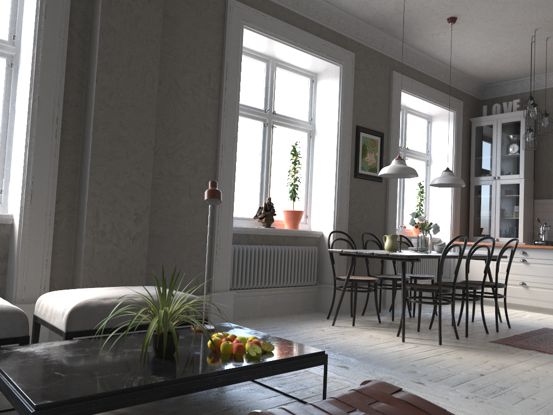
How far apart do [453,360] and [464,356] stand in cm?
19

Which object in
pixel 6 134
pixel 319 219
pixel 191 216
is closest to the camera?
pixel 6 134

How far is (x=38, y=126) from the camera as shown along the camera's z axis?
3.27 m

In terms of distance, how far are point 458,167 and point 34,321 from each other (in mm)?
6010

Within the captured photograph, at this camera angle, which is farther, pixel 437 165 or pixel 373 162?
pixel 437 165

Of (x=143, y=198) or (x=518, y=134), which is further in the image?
(x=518, y=134)

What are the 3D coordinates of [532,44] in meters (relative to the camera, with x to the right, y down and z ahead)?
(2.87, -1.99, 5.83)

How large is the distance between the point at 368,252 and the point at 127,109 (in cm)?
232

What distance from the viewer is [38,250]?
3.27m

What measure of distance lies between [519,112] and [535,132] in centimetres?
48

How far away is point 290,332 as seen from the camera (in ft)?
13.7

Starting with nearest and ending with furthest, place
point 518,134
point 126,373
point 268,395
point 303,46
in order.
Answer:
point 126,373
point 268,395
point 303,46
point 518,134

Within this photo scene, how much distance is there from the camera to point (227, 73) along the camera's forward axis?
4.33 metres

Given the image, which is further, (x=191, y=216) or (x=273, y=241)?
(x=273, y=241)

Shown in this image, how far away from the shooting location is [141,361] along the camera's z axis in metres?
2.01

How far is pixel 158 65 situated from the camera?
12.1 feet

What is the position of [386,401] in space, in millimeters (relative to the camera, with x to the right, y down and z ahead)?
(273, 589, 1456)

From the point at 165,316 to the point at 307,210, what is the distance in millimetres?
3708

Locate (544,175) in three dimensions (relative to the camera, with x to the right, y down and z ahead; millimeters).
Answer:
(3565, -456, 6906)

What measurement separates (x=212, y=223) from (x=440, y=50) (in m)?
3.89

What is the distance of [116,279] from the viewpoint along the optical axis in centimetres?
346

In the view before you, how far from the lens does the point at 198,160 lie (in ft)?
13.6

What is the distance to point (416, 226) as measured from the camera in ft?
15.2
